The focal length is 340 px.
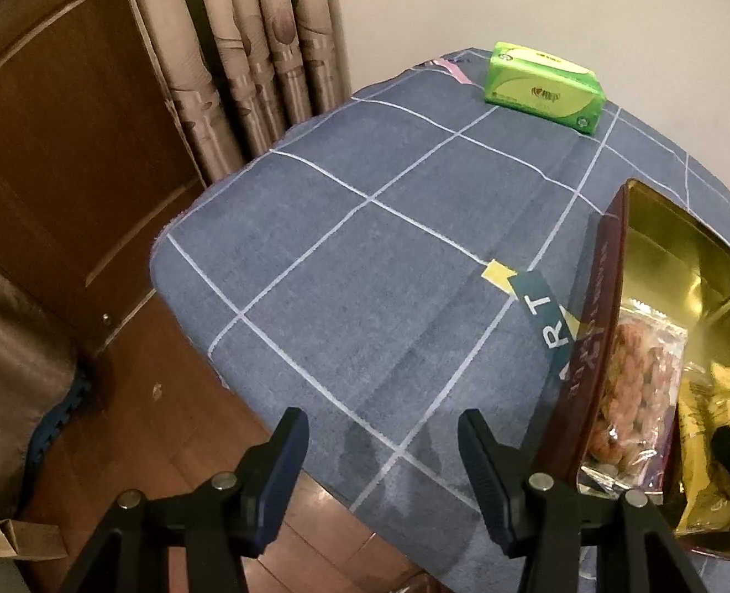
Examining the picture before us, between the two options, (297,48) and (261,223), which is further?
(297,48)

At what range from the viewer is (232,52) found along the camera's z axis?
50.0 centimetres

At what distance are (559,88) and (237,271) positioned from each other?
366 mm

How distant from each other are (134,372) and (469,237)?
916 mm

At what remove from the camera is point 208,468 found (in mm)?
630

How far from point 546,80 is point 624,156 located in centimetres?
12.5

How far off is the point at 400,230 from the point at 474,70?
33.7cm

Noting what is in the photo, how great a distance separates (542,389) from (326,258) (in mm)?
159

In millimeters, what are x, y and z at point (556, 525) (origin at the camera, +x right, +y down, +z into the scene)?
(40, 47, 50)

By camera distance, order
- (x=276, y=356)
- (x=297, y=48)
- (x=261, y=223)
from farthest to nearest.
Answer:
(x=297, y=48)
(x=261, y=223)
(x=276, y=356)

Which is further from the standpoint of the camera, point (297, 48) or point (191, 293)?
point (297, 48)

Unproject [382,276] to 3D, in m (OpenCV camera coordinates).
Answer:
(0.011, -0.013, 0.216)

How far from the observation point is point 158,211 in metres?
0.727

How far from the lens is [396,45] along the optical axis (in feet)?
1.881

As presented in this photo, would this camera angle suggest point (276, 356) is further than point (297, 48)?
No

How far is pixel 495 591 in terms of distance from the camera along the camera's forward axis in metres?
0.115

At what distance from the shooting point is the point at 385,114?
12.59 inches

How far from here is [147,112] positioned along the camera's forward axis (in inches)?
19.71

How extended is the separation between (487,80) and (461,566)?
429 millimetres

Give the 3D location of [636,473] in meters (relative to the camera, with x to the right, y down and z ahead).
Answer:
(0.125, 0.080, 0.103)

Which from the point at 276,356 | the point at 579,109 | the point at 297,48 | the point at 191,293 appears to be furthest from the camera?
the point at 297,48

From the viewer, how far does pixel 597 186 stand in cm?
25.3

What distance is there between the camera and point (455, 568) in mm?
126
